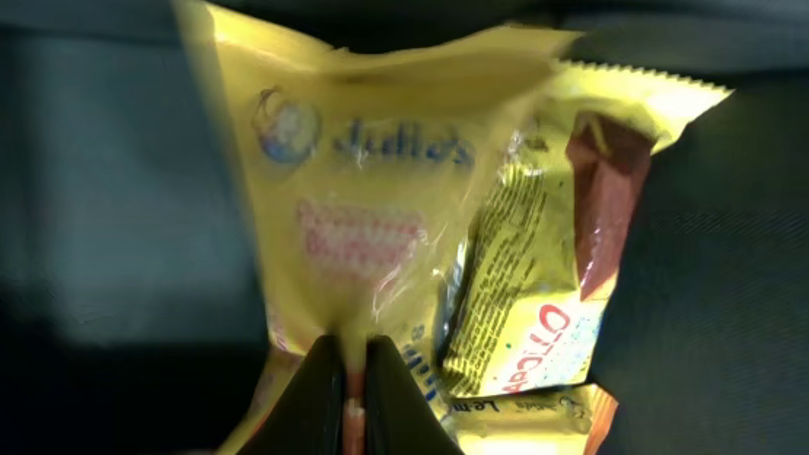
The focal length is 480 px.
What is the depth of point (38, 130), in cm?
12.0
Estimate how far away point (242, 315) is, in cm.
14.2
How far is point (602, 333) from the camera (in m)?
0.151
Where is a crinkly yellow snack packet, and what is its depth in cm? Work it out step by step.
Location: (614, 113)
Endpoints: (482, 394), (643, 72)
Apparent size = √((643 - 482)² + (394 - 72)²) = 360 px
True size ≈ 9.6 cm
Depth = focal length × true size / apparent size = 480 × 9.6 / 360 = 12.8 cm
